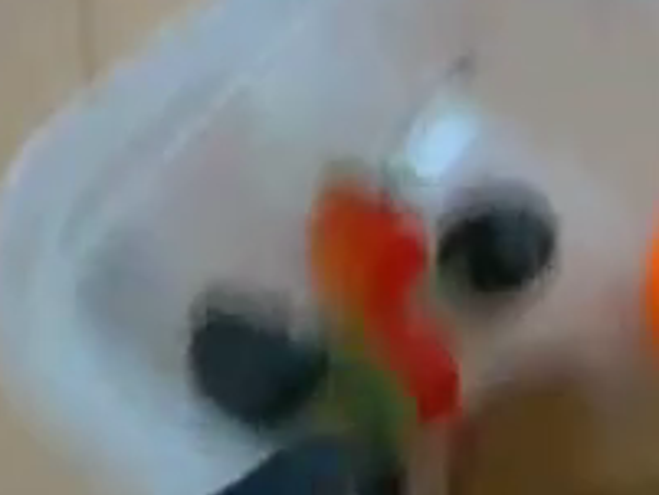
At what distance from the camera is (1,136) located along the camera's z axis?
22.9cm

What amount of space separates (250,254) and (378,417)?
4.1cm

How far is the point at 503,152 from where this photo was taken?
246 millimetres

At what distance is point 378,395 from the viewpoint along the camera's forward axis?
189 millimetres

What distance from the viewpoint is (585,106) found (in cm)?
24.4

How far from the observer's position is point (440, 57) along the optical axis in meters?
0.24

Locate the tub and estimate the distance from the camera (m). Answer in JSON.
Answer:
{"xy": [77, 211], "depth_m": 0.136}

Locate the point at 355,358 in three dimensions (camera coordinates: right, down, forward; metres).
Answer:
(0.005, 0.020, 0.193)

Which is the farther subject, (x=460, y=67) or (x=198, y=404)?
(x=460, y=67)

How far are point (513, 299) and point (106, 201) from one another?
0.10 m

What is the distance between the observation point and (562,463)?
0.17 m

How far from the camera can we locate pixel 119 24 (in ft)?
0.81

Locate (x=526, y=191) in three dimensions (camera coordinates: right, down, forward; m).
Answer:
(0.046, -0.013, 0.242)

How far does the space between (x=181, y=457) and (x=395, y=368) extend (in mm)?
76

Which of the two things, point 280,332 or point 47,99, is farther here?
point 47,99

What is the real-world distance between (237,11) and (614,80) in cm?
11.1

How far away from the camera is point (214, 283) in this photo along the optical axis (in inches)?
7.86
